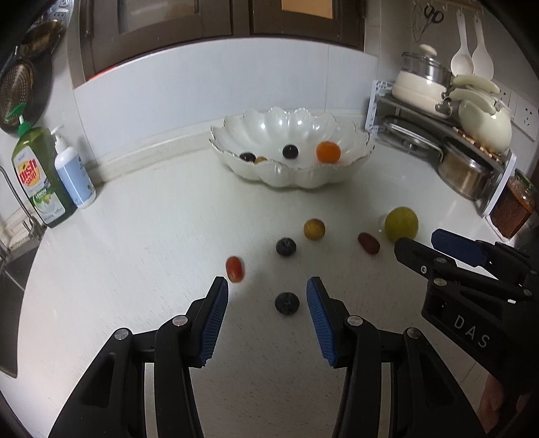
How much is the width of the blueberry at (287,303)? Approximately 2.3 centimeters.
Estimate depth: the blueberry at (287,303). Approximately 17.9 centimeters.
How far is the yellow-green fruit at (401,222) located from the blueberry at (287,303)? Approximately 16.8 centimeters.
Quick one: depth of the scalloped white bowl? Approximately 41.9 centimeters.
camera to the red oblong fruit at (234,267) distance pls Approximately 20.8 centimeters.
